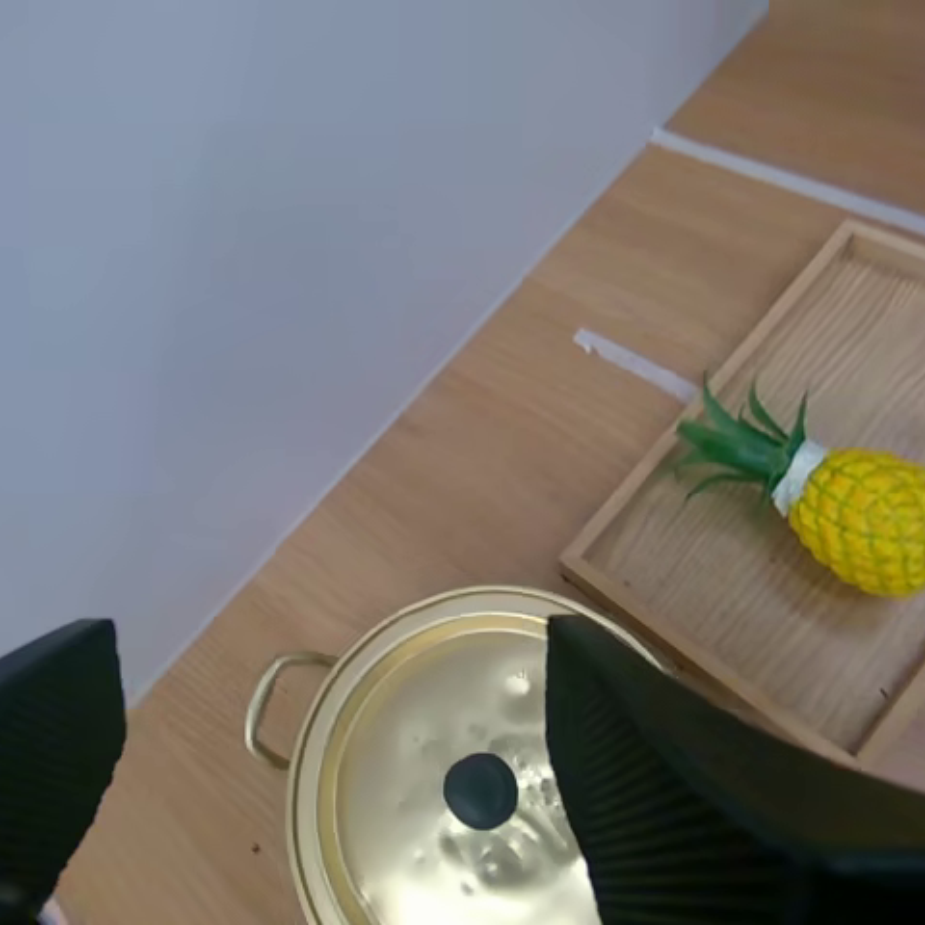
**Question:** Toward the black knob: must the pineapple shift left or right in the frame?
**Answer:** Left.

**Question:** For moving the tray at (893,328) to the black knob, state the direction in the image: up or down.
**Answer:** Down.

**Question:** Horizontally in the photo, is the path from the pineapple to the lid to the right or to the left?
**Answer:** Left.

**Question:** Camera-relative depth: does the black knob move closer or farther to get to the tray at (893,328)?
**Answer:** Farther.

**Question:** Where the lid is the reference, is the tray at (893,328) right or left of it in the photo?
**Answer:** Right.

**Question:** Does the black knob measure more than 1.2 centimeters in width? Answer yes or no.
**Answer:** Yes.

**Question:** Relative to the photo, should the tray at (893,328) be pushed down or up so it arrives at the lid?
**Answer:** Down.

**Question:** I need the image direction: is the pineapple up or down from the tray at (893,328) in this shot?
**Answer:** Down.

